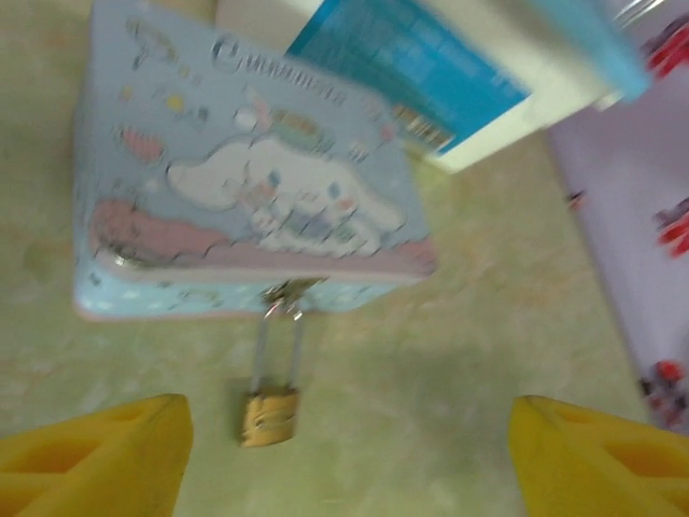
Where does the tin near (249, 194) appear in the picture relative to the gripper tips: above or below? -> Above
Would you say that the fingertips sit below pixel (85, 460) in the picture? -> No
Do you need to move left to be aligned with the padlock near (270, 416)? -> Yes
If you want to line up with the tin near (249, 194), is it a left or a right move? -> left
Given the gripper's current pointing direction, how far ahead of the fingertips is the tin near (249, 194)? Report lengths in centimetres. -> 10.2
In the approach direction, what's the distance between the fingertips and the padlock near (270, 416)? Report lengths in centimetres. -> 7.5
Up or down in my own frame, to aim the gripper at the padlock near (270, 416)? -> down
